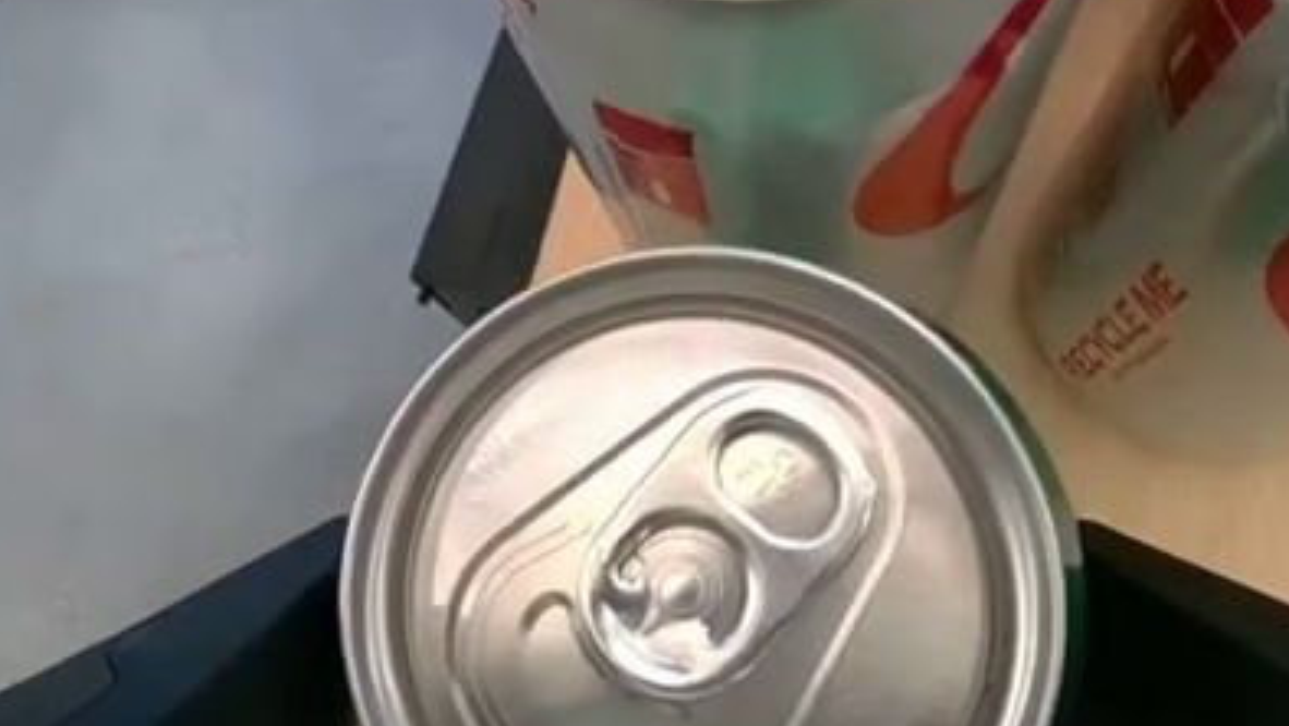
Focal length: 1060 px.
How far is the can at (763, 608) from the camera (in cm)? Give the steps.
Physical size ≈ 5.6 cm
Opposite edges: (341, 608), (1077, 608)
Size in pixels = 1077 - 341 = 736 px
Depth = focal length · physical size / size in pixels = 1060 · 5.6 / 736 = 8.1 cm
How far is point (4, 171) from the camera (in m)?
0.97
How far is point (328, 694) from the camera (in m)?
0.09
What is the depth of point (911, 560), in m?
0.08
